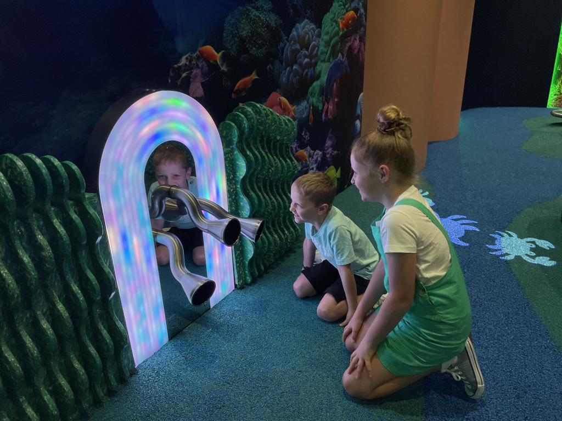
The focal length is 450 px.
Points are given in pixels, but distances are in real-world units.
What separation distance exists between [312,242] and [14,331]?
1.28 metres

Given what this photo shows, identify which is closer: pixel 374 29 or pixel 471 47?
pixel 374 29

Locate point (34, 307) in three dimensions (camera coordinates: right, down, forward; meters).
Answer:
(-0.68, 0.27, 1.22)

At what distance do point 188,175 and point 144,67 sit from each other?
429 millimetres

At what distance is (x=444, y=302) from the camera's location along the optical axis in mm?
1418

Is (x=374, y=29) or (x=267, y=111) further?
(x=374, y=29)

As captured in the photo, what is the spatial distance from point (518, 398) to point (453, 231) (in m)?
1.39

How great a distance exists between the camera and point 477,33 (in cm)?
689

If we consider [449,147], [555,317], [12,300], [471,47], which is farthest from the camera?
[471,47]

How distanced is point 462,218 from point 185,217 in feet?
6.54

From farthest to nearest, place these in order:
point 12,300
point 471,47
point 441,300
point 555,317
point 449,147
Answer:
point 471,47 → point 449,147 → point 555,317 → point 441,300 → point 12,300

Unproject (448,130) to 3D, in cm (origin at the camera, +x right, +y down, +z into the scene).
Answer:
(194, -93, 516)

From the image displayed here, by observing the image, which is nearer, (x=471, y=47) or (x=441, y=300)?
(x=441, y=300)

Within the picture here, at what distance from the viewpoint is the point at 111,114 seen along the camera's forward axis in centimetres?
143

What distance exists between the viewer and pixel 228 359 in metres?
1.70

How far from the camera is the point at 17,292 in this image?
3.78ft

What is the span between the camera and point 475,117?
253 inches

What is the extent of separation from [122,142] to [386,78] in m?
2.67

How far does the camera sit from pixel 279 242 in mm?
2352

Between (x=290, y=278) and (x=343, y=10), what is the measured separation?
6.47 ft

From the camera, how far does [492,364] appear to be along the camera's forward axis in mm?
1648

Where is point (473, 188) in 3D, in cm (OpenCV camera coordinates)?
(152, -17, 354)

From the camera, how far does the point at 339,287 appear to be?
195 centimetres
